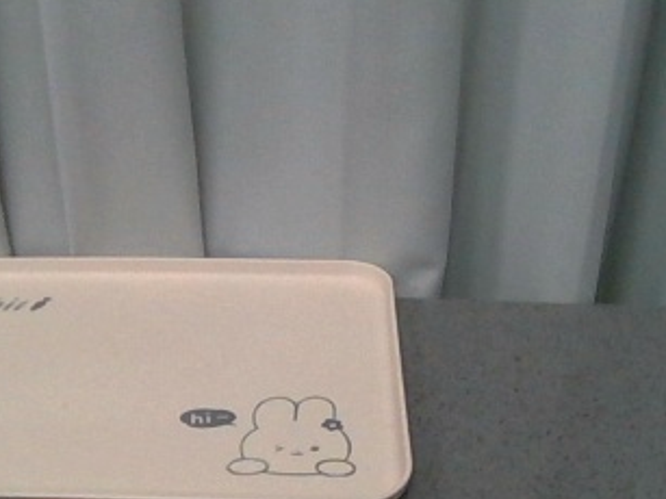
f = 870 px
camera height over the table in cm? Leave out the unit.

30.1

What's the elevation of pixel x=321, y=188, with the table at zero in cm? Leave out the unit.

7.5

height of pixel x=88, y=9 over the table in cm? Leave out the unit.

19.7

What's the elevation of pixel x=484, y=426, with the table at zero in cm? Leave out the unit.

0.0

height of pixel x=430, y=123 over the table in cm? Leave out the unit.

12.4

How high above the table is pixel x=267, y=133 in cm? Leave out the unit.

11.3

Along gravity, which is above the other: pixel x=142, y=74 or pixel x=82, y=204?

pixel x=142, y=74

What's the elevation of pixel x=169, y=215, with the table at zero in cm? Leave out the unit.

5.3

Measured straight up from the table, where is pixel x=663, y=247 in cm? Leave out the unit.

2.9

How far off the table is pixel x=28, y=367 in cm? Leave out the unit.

0.0

